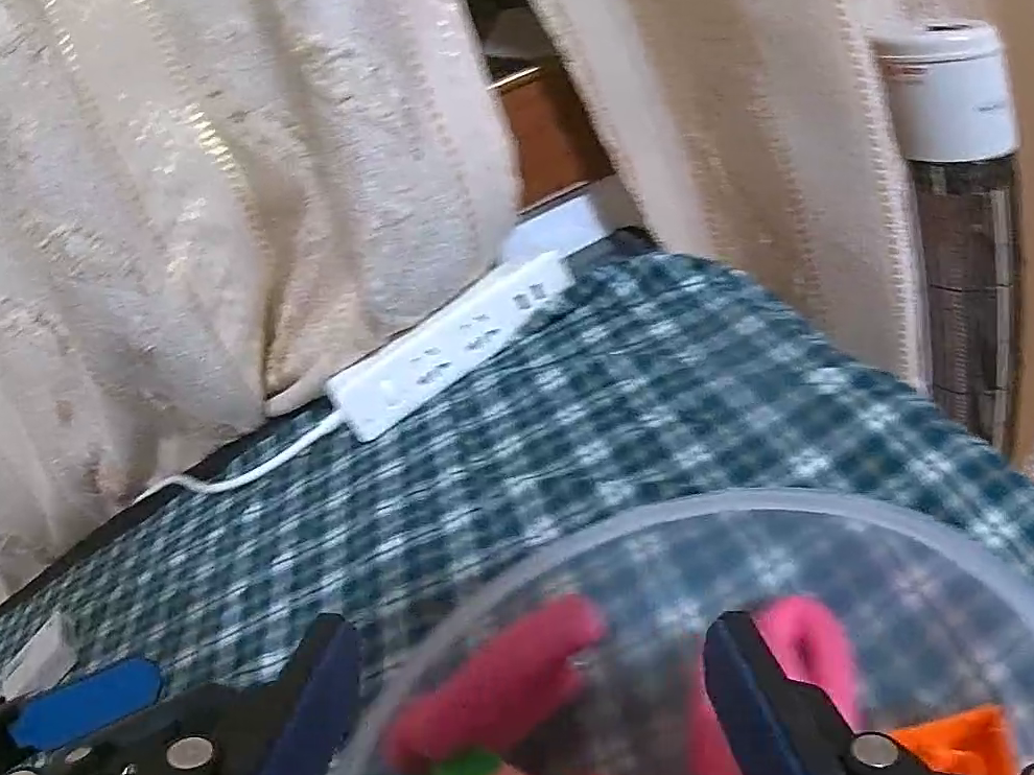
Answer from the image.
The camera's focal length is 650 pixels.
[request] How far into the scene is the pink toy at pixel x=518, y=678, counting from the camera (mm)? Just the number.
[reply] 190
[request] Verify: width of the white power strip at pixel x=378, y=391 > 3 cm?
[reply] Yes.
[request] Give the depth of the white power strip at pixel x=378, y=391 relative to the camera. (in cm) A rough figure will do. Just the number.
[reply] 41
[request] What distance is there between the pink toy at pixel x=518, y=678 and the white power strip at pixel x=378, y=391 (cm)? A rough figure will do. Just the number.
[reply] 27
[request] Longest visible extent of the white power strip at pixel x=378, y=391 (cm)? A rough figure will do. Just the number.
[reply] 19
